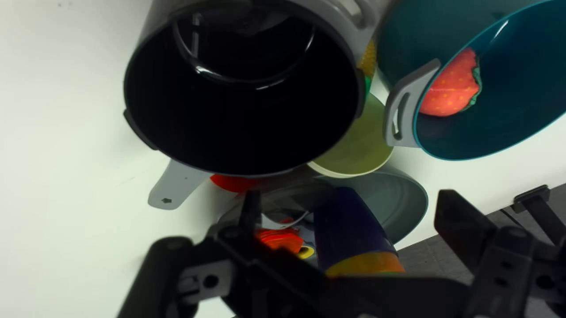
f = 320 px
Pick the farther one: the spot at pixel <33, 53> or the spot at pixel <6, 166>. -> The spot at pixel <6, 166>.
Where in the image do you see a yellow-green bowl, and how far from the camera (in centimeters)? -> <358, 146>, 23.7 centimeters
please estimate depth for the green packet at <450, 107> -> Not in frame.
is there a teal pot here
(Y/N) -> Y.
